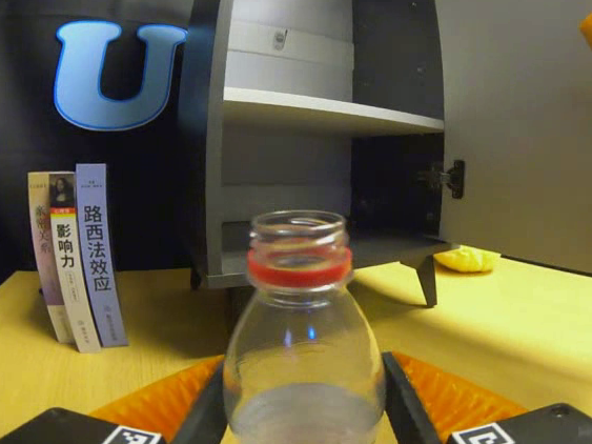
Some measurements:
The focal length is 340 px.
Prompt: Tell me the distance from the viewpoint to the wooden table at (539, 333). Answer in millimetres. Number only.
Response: 400

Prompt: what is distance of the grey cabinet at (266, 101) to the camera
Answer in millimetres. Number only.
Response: 318

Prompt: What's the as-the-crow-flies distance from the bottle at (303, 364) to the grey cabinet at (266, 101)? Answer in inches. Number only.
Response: 11.5

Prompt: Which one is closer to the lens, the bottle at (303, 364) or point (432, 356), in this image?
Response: bottle at (303, 364)

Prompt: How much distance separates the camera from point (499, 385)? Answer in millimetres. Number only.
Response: 302

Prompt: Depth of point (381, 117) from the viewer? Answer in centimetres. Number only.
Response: 38.8

